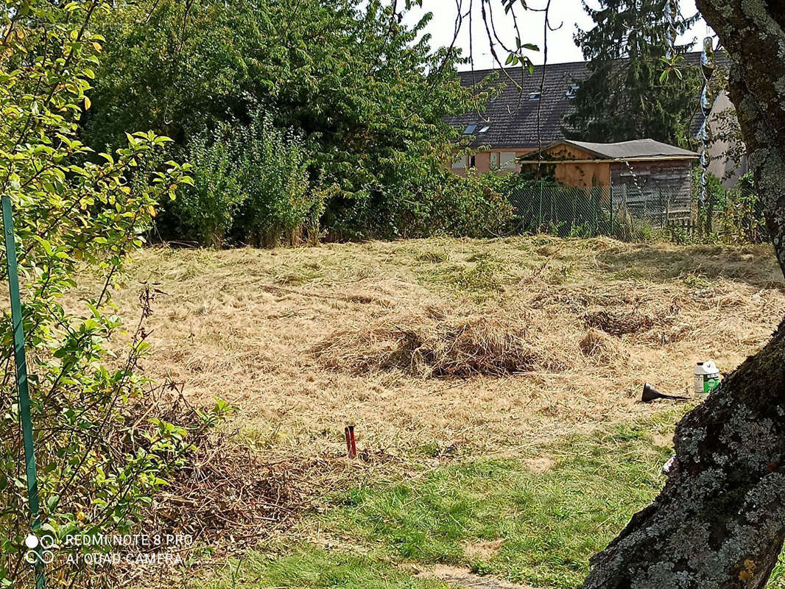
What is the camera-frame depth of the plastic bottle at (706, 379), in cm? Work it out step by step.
Opposite edges: (705, 361), (704, 398)
Actual span across the view ≈ 27.8 cm
Span in pixels = √((705 − 704)² + (398 − 361)²) = 37 px
Focal length ≈ 810 px
Distance from the camera = focal length × actual span ÷ span in pixels = 810 × 27.8 ÷ 37 = 608.6 cm
